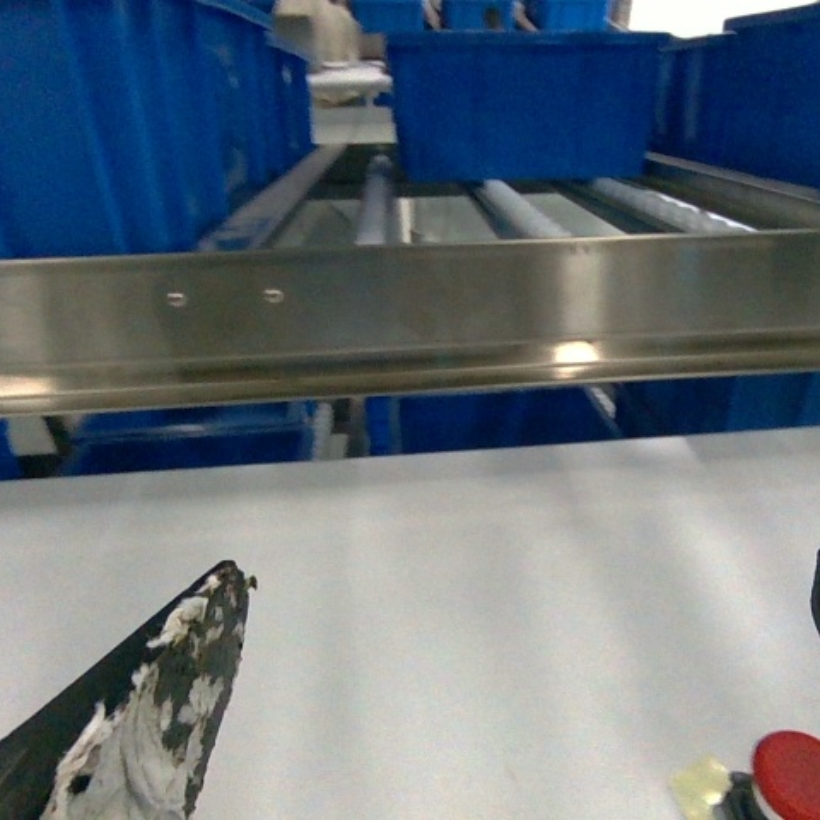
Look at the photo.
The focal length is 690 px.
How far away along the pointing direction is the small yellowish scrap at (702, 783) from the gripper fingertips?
Something like 11.8 cm.

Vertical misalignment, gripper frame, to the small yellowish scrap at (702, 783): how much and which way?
About 23.8 cm down.

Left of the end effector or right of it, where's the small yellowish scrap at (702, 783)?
The answer is right.

